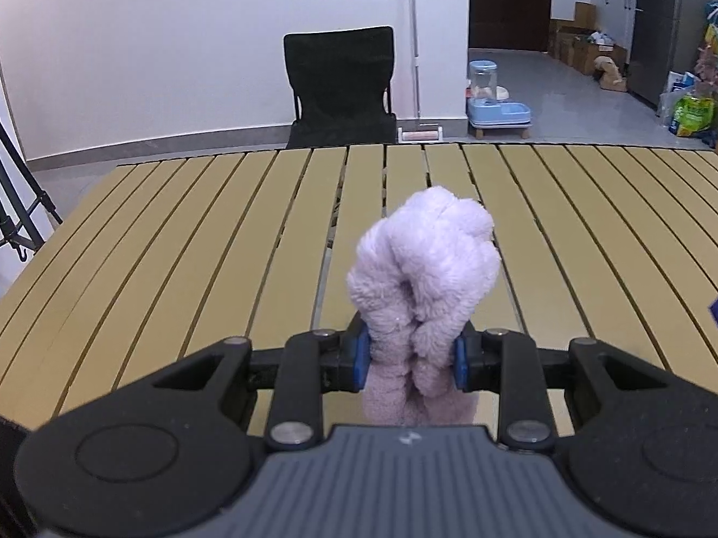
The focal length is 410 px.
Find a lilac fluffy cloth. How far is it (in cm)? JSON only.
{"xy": [425, 265], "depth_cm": 11.8}
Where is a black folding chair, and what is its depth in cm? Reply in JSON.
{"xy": [338, 86], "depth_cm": 127.3}
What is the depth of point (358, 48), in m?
1.219
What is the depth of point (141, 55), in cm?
154.3
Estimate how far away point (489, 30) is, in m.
3.694
